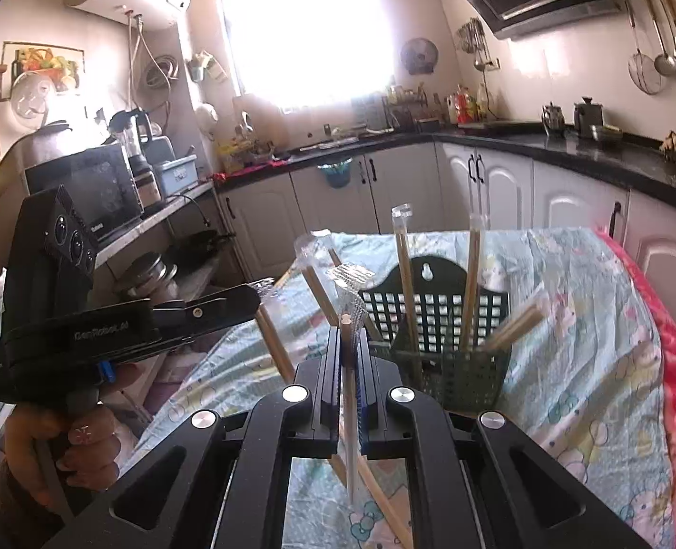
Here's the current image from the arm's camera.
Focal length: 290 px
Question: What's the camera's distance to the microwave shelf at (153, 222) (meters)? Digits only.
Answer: 0.863

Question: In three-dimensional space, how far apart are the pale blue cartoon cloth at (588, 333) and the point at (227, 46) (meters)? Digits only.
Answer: 2.445

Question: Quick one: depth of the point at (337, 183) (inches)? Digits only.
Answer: 58.4

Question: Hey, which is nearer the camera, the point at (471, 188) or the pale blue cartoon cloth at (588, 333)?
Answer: pale blue cartoon cloth at (588, 333)

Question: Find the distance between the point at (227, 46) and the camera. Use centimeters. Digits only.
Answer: 153.8

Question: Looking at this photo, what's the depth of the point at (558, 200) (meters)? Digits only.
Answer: 0.669

